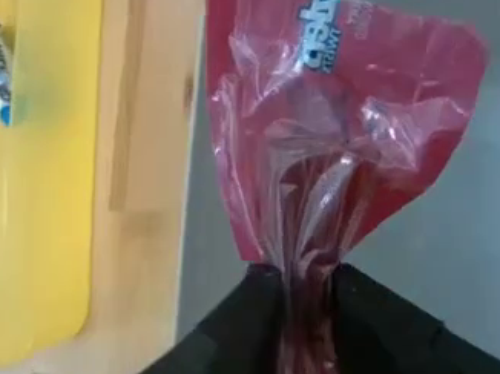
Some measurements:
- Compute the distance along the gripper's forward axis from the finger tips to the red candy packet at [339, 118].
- 0.008m ahead.
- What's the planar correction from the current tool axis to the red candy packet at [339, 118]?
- That's 0.007m right and 0.035m up.
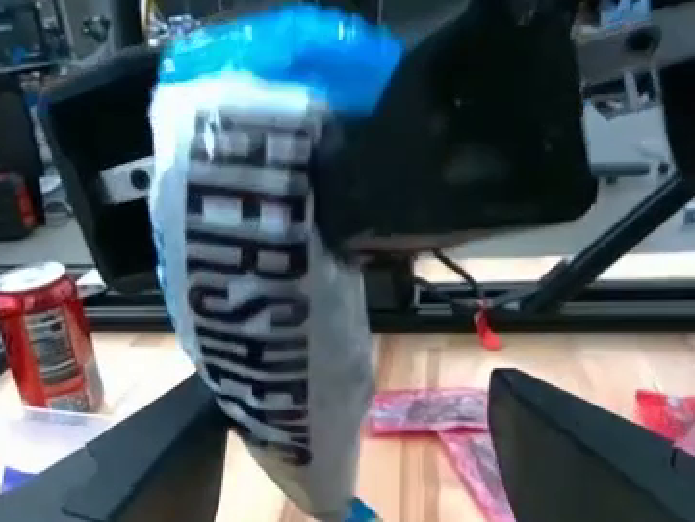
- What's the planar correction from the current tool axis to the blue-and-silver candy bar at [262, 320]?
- That's 0.015m left and 0.025m up.
